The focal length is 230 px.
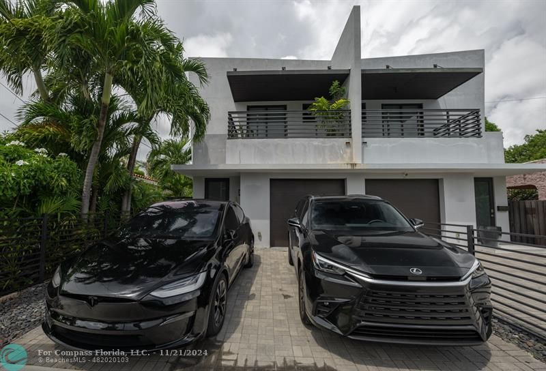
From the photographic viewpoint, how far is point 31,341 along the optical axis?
8.83ft

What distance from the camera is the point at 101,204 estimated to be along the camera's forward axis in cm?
645

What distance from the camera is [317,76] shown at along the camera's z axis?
26.8 feet

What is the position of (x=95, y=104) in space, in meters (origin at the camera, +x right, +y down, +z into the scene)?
(-4.58, -2.10, 5.85)

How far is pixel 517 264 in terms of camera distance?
6.83 m

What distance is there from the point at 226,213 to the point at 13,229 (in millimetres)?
3622

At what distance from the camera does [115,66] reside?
16.3 feet

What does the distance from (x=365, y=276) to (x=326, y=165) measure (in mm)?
5322

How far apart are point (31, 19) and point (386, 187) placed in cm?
1014

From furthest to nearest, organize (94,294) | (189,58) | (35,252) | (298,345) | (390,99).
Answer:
(390,99) → (189,58) → (35,252) → (298,345) → (94,294)

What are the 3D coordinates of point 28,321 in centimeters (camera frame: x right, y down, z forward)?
(-335, 186, 311)

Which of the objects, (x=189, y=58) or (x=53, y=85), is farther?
(x=189, y=58)

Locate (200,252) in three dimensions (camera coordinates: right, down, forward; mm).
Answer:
(-908, 847, 2863)

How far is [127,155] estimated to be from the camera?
7.38 metres

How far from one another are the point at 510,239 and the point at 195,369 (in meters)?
11.9

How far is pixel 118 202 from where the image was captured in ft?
24.0

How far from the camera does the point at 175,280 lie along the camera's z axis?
7.80 feet

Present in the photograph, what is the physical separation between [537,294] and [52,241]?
958cm

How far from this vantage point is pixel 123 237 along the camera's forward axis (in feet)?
11.1

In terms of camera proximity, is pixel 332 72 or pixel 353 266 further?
pixel 332 72

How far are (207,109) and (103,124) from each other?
10.1 ft

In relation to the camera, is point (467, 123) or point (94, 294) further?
point (467, 123)

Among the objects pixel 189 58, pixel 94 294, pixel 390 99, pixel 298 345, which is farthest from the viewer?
pixel 390 99
